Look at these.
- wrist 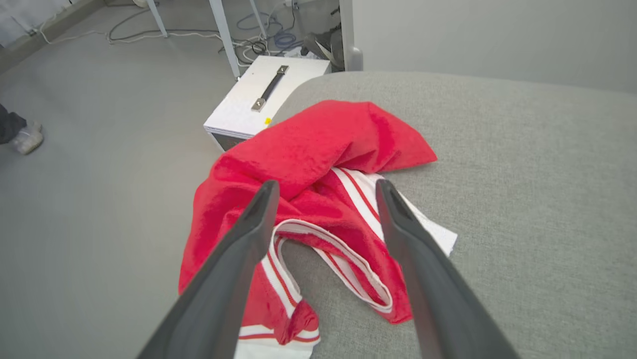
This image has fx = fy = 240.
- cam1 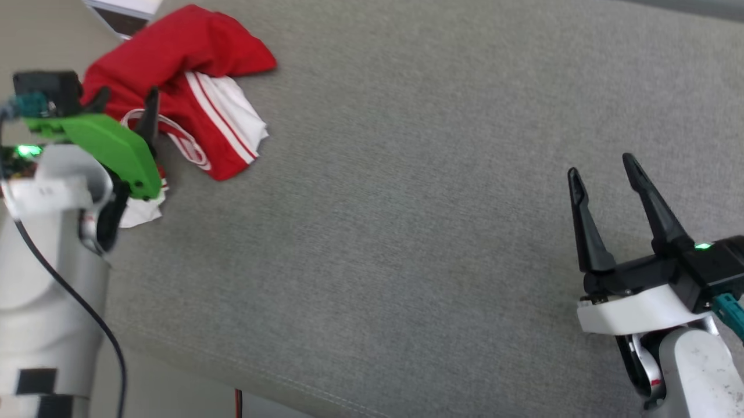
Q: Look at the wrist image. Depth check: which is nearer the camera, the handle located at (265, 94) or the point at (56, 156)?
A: the handle located at (265, 94)
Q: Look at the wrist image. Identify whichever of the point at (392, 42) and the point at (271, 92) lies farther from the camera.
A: the point at (271, 92)
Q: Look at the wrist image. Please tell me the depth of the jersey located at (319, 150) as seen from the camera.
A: 19.0 cm
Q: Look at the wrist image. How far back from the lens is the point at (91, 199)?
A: 86.5 cm
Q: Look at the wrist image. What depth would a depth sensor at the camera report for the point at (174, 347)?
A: 5.0 cm
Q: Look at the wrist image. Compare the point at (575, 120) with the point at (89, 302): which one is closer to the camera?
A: the point at (575, 120)
